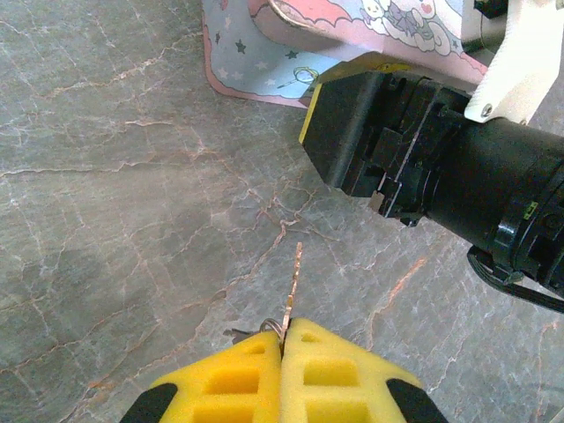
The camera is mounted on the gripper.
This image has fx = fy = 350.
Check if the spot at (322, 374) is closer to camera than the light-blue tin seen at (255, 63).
yes
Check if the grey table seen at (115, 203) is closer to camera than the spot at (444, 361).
yes
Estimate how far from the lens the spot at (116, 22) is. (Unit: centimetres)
17.9 cm
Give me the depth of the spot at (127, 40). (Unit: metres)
0.181 m
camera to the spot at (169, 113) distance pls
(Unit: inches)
7.4 in
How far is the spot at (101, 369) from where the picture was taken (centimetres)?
15.3 cm
